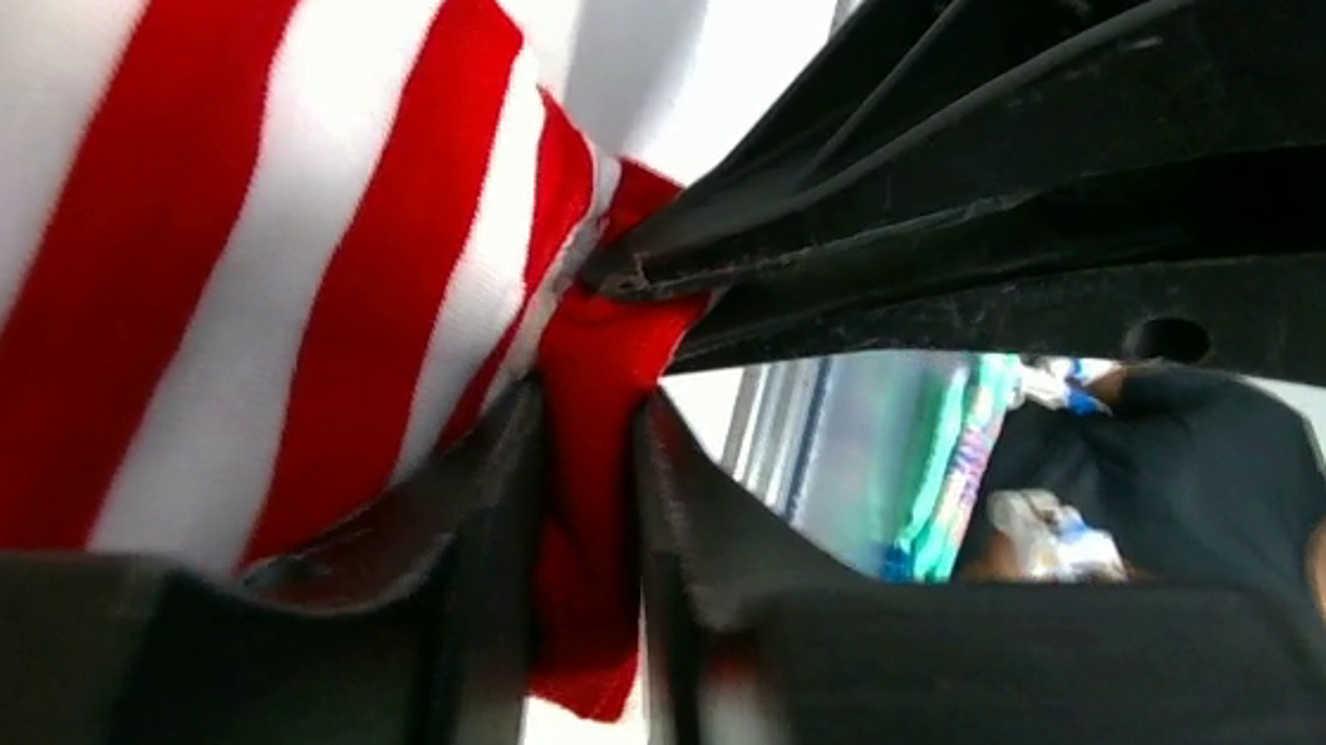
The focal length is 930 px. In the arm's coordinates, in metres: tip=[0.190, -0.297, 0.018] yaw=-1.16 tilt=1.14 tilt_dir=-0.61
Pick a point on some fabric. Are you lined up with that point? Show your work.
Fabric: pixel (236, 200)
Where the gripper would land if lowered vertically: (537, 384)
Error right in the image ~ -0.055 m
Error up in the image ~ 0.046 m
Image right, in the arm's axes = (cos(yaw), sin(yaw)) = (cos(-1.16), sin(-1.16)) = (0.399, -0.917)
Image up, in the arm's axes = (-sin(yaw), cos(yaw)) = (0.917, 0.399)
Move = error right * image right + error up * image up = -0.055 * (0.399, -0.917) + 0.046 * (0.917, 0.399) = (0.020, 0.069) m
New position = tip + move = (0.190, -0.297) + (0.020, 0.069) = (0.210, -0.228) m
Length of the move = sqrt(0.020**2 + 0.069**2) = 0.072 m
Lined up (within 0.02 m)? 0.072 >= 0.02, so no
